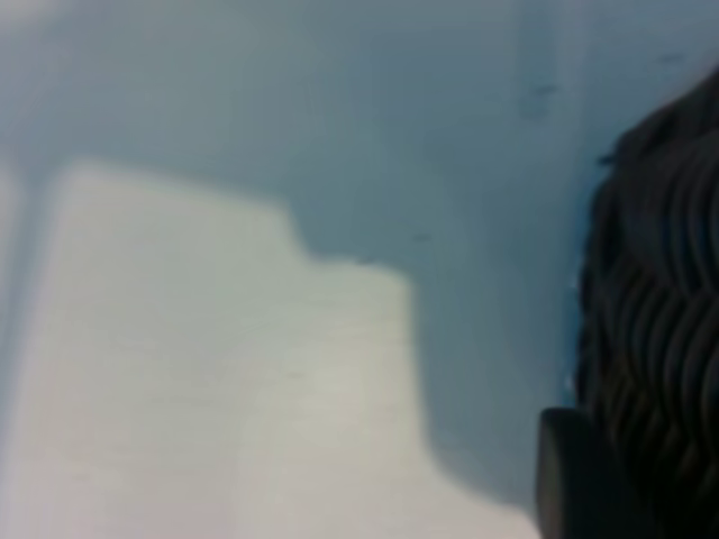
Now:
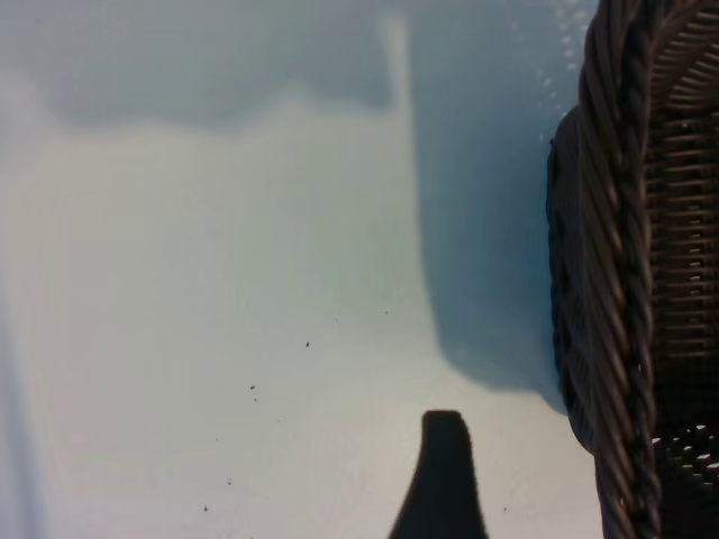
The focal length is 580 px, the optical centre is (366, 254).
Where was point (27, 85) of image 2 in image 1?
out of view
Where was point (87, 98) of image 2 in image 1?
out of view
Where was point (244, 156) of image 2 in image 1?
out of view
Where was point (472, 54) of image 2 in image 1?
out of view
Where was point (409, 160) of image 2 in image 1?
out of view
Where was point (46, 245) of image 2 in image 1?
out of view
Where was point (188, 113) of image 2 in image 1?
out of view
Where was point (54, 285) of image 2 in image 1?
out of view
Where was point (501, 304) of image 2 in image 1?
out of view
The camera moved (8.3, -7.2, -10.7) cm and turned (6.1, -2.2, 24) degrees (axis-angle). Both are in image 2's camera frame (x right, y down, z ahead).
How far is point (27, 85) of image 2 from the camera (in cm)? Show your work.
Same point in image 1: out of view, so can't triangulate
Depth by eye ~ 25.7 cm
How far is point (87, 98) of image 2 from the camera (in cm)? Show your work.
Same point in image 1: out of view, so can't triangulate
Depth by eye ~ 26.1 cm
